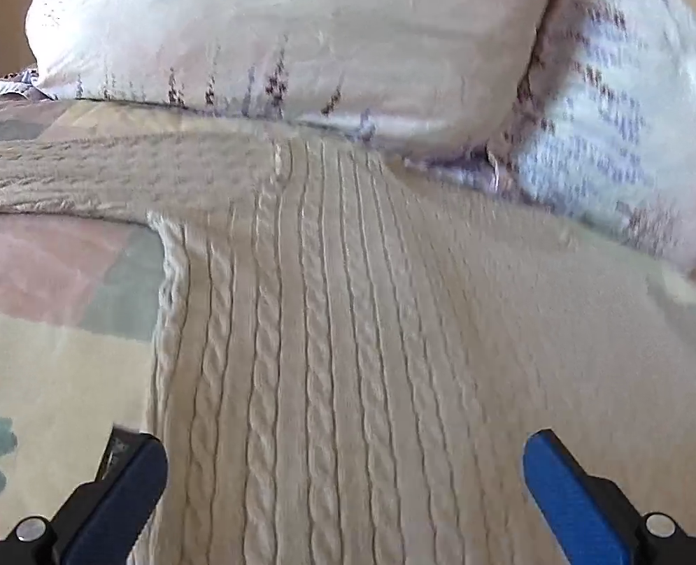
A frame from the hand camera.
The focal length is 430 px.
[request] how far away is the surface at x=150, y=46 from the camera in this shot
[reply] 32.2 cm.
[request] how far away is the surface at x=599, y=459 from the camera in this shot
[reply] 20.0 cm.
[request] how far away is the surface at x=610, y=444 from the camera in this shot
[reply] 21.1 cm.
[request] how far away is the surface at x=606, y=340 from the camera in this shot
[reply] 29.5 cm.
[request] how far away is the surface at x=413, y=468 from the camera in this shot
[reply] 16.7 cm.
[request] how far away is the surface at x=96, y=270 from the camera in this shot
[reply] 20.6 cm.
